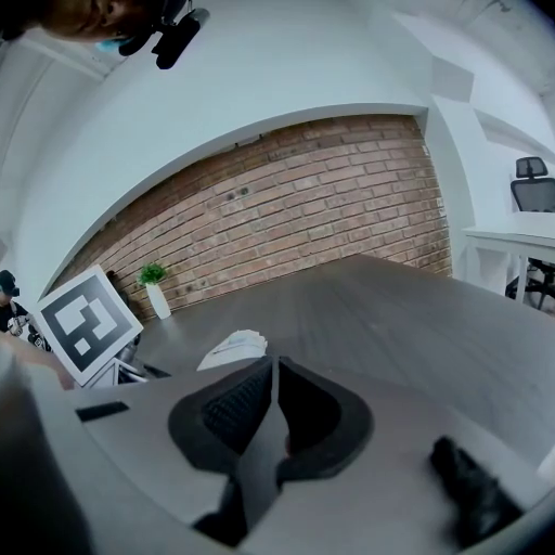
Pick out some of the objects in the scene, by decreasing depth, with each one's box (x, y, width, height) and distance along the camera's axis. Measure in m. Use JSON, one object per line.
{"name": "green potted plant", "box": [138, 262, 33, 57], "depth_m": 0.714}
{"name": "white cloth", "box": [197, 331, 71, 40], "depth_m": 0.222}

